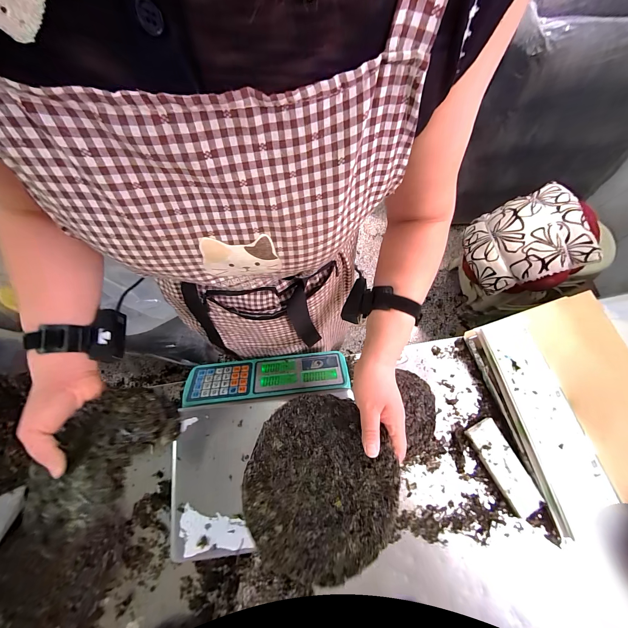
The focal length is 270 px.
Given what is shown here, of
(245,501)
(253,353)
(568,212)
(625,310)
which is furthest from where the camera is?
(625,310)

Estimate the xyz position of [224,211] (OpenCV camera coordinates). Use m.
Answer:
(-0.066, -0.076, 0.197)

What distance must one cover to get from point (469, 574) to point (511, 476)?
228 mm

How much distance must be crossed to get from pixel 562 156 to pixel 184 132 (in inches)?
61.51

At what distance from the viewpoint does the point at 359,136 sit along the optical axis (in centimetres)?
17.4

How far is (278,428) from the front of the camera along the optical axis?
15.19 inches

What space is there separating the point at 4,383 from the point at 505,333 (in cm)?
101.0

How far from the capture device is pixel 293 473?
0.35 m

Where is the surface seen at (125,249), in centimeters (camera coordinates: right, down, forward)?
(-14.6, -5.0, 20.5)

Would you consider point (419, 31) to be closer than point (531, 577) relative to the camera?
Yes

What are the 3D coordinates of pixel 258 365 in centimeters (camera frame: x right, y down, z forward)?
(-11.7, 10.9, 56.3)

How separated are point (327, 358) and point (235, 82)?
19.03 inches

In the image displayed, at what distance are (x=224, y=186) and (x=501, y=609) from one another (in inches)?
36.82

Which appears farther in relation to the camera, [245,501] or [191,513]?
[191,513]

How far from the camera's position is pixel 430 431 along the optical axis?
63.1 centimetres

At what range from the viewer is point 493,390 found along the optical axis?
0.65 meters

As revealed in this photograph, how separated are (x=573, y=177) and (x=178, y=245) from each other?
165.9 centimetres

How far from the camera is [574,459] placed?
58.6cm

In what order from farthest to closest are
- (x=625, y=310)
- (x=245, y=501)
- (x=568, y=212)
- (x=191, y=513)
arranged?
1. (x=625, y=310)
2. (x=568, y=212)
3. (x=191, y=513)
4. (x=245, y=501)

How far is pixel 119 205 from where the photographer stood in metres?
0.18

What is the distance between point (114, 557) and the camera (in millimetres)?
568

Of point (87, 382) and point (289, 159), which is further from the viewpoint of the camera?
point (87, 382)

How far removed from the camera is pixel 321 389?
0.52 meters
